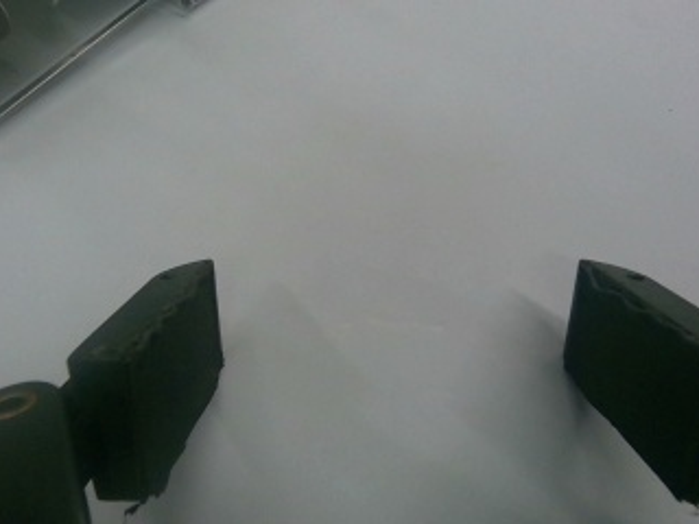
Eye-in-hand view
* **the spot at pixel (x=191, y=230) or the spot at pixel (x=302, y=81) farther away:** The spot at pixel (x=302, y=81)
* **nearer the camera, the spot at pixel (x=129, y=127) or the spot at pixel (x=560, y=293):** The spot at pixel (x=560, y=293)
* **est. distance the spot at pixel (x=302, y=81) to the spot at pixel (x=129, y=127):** 5.2 cm
